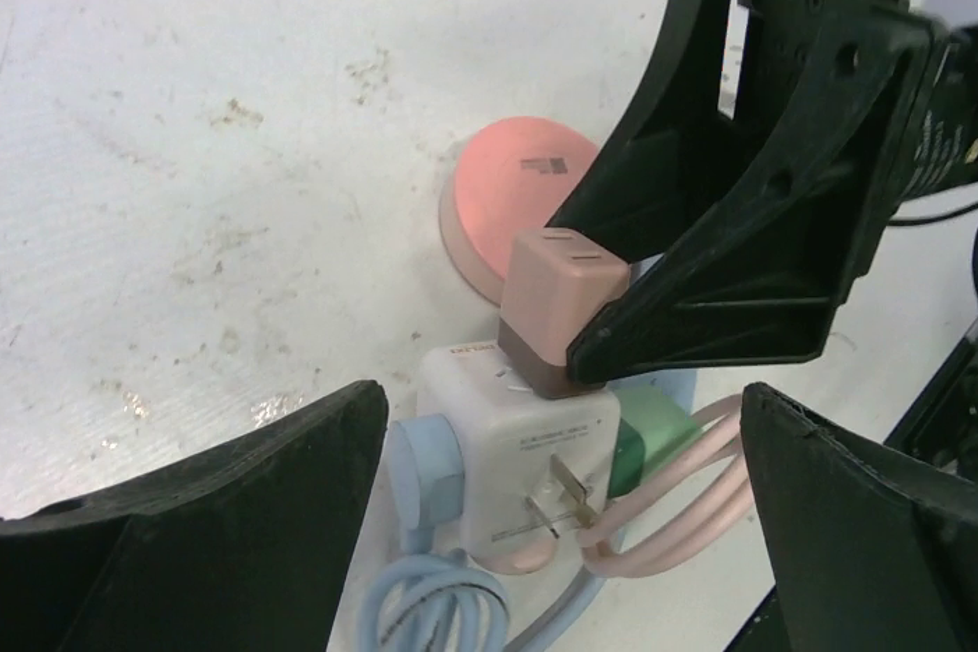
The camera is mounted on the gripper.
how far is the round pink disc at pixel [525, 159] in front of gripper along the direction its pointing
Measure in centimetres. Number only.

17.3

How far across, left or right, is the round pink disc from the jaws (centimetres)?

left: 2.5

